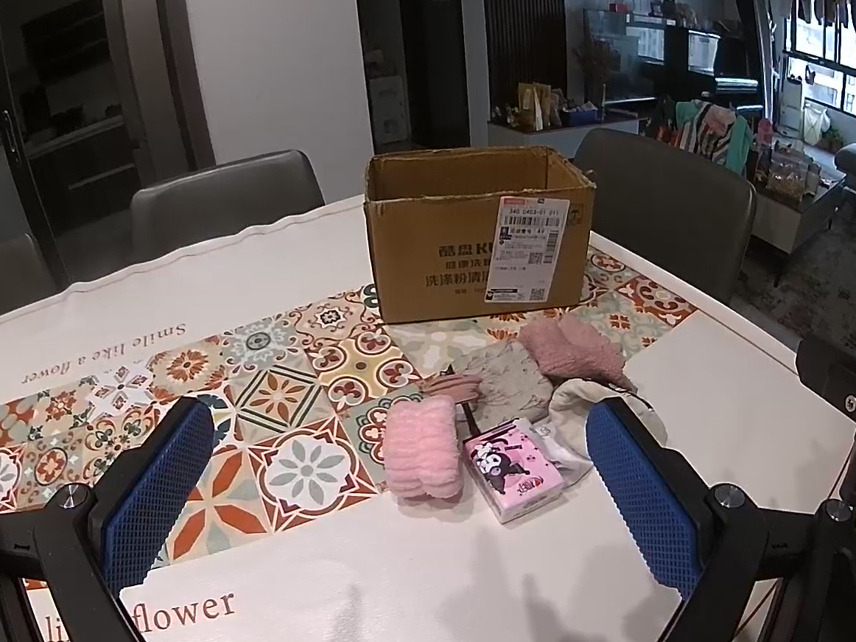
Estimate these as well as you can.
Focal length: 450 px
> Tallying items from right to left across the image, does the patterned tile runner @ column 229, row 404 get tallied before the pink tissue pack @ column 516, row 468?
no
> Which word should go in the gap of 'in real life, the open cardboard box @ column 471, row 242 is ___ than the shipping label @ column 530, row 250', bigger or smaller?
bigger
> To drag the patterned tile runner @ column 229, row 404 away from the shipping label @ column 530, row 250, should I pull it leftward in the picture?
yes
